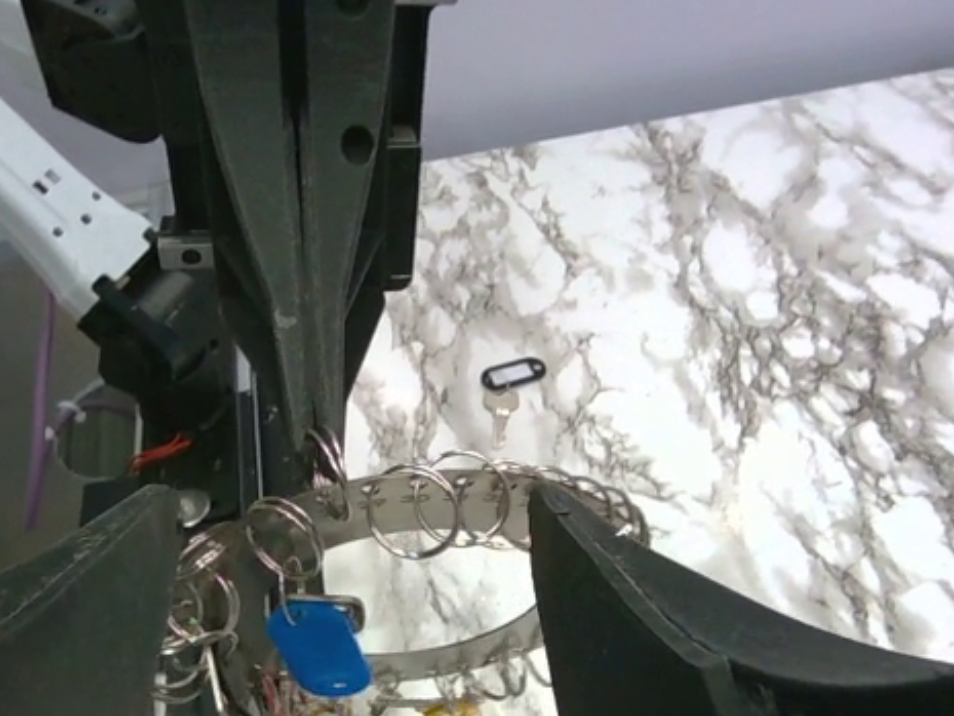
1. If the silver key near (497, 403) should be pushed away from the blue tag near (316, 643), do the fingers go on its left or right side in the camera image?
Left.
2. A person faces the camera. To push the blue tag near (316, 643) toward the silver key near (497, 403), which way should they slide it, their right or left?
Left.
3. If an ultrasonic sensor beside the lens pinged both, which echo would return last: the silver key near (497, 403) or the blue tag near (316, 643)?
The silver key.
